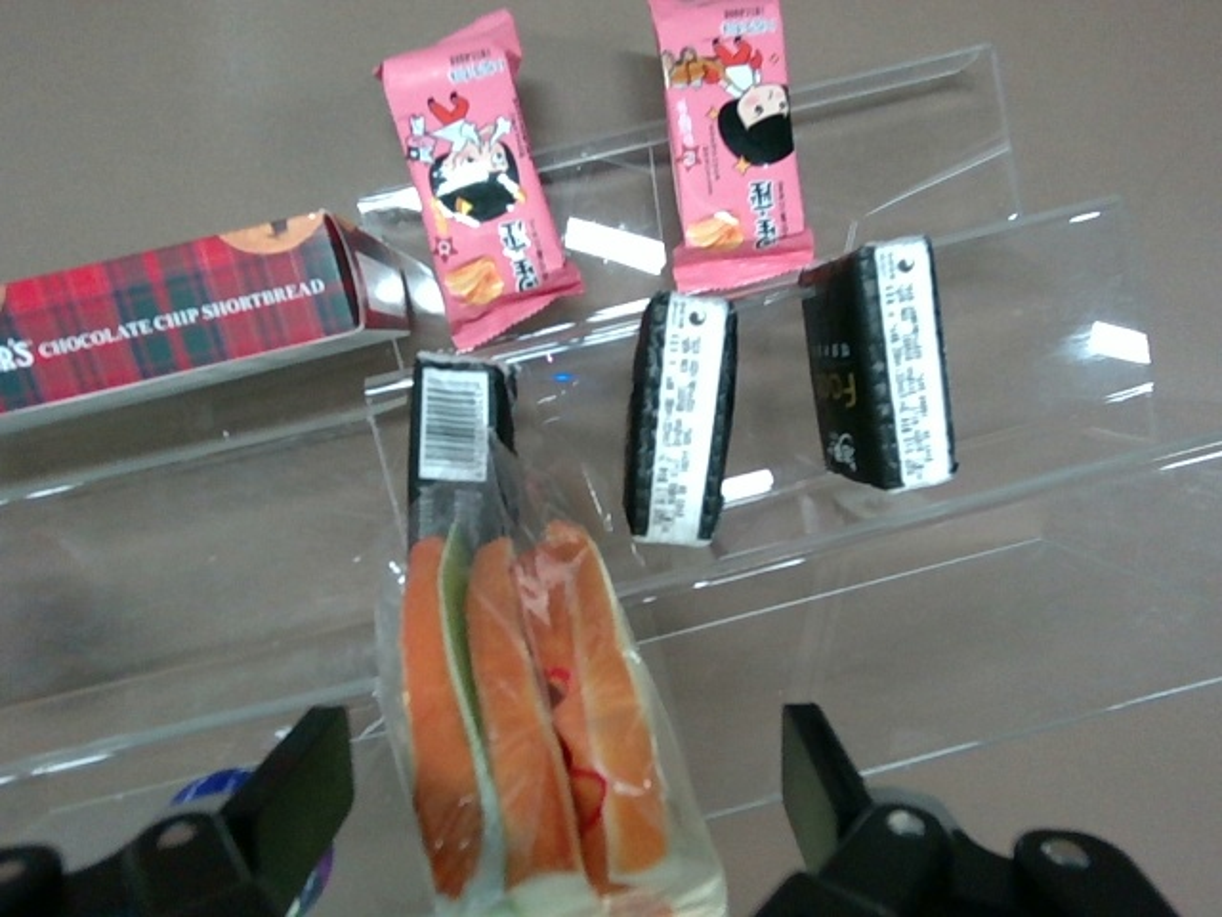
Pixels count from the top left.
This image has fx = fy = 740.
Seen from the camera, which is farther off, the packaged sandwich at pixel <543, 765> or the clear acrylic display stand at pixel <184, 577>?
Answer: The clear acrylic display stand.
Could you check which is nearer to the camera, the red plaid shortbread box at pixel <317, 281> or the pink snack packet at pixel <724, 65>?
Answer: The red plaid shortbread box.
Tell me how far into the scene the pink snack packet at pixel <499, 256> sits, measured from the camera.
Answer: 28.5 cm.
